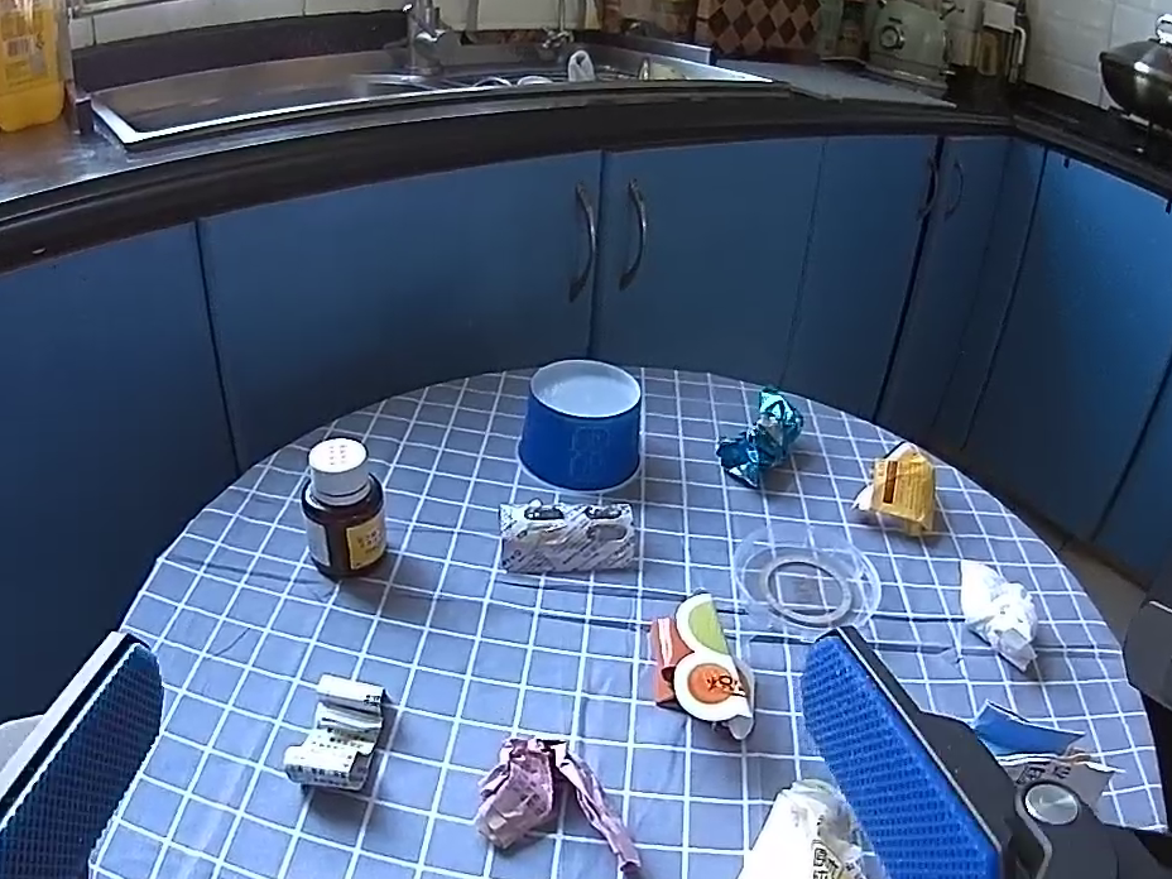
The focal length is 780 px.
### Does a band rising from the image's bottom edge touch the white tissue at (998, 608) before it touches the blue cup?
yes

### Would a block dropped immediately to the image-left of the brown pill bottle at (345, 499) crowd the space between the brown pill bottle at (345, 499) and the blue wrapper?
no

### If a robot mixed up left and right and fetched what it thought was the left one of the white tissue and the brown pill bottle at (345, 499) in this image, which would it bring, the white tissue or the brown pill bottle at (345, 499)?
the white tissue

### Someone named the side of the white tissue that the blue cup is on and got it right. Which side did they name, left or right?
left

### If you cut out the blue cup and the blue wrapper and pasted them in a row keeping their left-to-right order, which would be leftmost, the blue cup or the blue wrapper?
the blue cup

